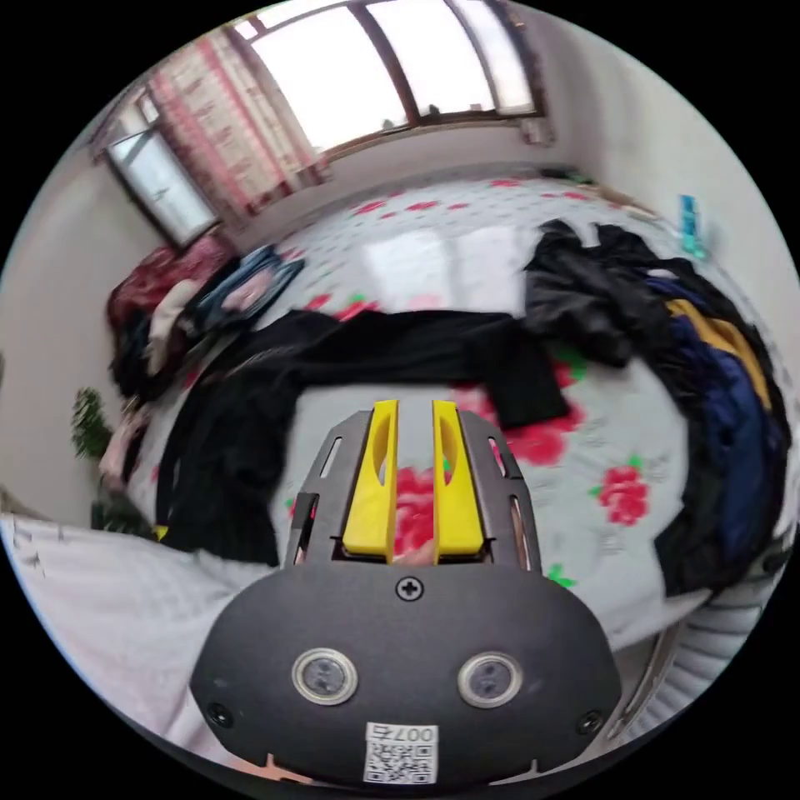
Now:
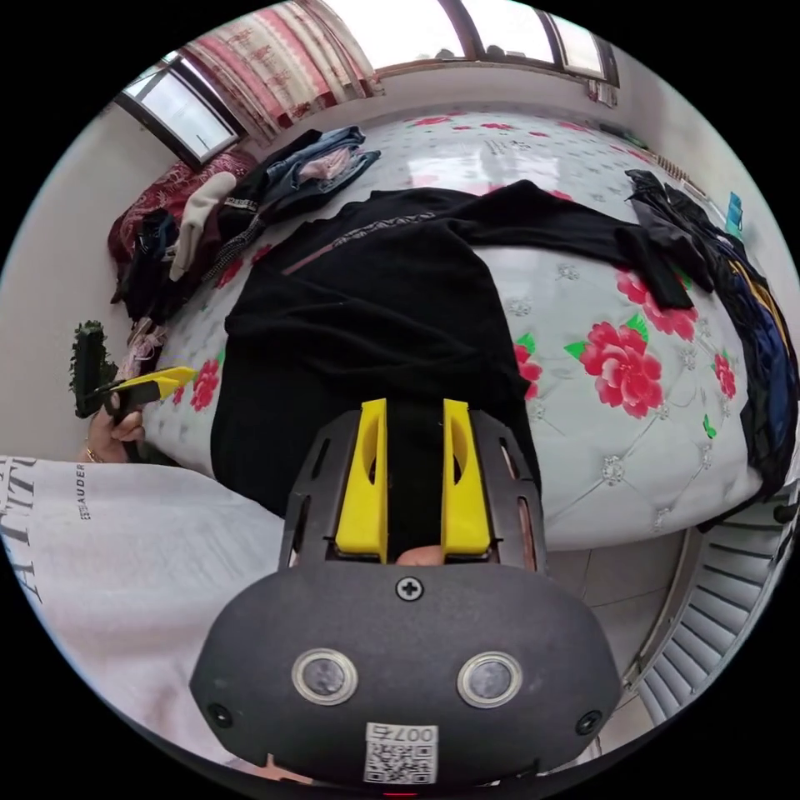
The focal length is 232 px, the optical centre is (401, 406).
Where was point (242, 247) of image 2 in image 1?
[200, 355]
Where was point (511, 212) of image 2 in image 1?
[350, 349]
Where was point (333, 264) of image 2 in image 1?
[232, 405]
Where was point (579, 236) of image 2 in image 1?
[412, 361]
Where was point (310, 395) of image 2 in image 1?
[208, 509]
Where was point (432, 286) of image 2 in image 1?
[270, 440]
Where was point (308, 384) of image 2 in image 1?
[208, 501]
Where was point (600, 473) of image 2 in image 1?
hidden
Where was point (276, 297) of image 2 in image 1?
[203, 424]
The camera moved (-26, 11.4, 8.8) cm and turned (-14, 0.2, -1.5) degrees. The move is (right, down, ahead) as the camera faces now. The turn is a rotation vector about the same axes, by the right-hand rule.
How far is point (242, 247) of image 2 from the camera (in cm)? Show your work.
Same point in image 1: (200, 355)
Lens distortion: too large to triangulate
Depth ≈ 50.7 cm
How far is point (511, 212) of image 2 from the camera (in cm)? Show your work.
Same point in image 1: (350, 349)
Lens distortion: too large to triangulate
Depth ≈ 26.8 cm
